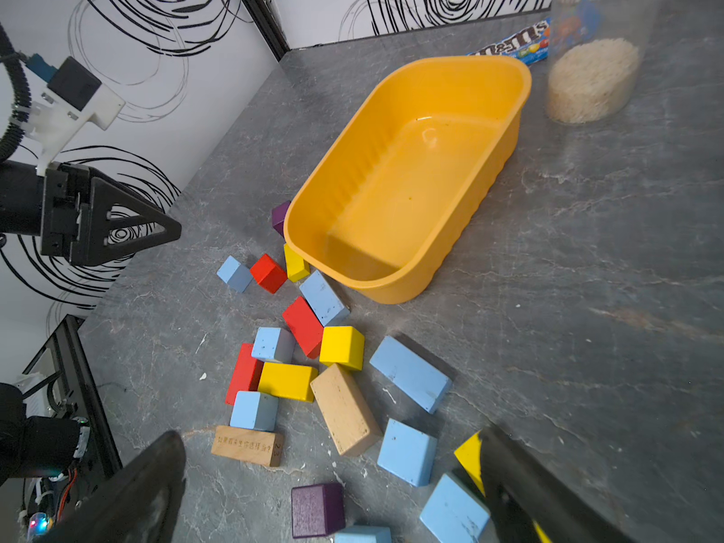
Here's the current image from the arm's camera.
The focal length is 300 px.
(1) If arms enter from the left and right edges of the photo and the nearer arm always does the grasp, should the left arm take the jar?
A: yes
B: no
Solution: B: no
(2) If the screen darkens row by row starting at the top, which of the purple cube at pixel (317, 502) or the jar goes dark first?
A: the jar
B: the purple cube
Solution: A: the jar
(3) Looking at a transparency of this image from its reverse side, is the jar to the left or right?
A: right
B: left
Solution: B: left
